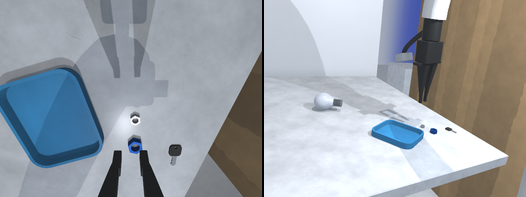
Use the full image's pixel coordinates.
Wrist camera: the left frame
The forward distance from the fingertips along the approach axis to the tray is 7.5 centimetres.
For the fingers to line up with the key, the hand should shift 6.9 centimetres to the right.
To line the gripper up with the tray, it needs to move 10.6 centimetres to the left.
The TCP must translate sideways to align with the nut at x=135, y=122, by 0.7 centimetres to the right.
